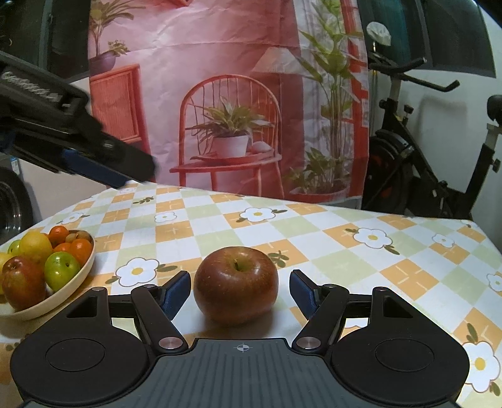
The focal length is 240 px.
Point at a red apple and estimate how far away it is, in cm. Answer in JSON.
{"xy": [236, 282], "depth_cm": 15.3}
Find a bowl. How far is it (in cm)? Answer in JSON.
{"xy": [47, 305], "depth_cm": 15.9}
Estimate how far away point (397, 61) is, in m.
1.022
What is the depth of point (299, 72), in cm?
81.2
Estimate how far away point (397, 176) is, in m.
0.960
